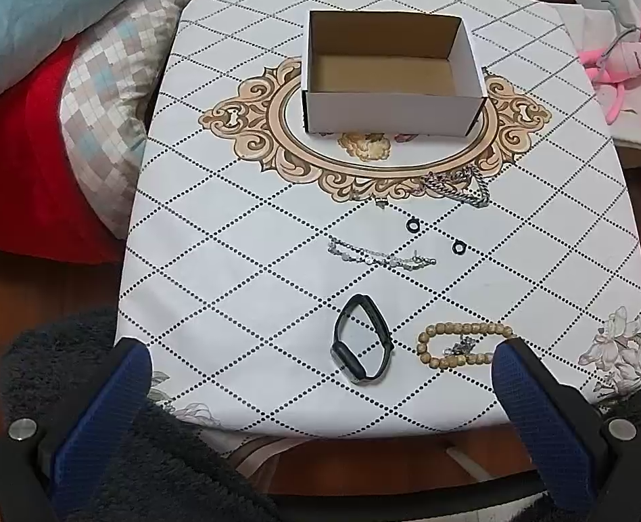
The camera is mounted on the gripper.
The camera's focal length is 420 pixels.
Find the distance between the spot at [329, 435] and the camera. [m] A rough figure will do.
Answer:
0.35
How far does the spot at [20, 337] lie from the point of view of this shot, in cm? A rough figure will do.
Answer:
30
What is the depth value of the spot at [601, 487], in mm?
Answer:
59
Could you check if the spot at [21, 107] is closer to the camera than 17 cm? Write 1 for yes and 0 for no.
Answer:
0
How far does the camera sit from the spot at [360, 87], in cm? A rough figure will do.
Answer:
43
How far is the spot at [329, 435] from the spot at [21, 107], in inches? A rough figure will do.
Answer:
19
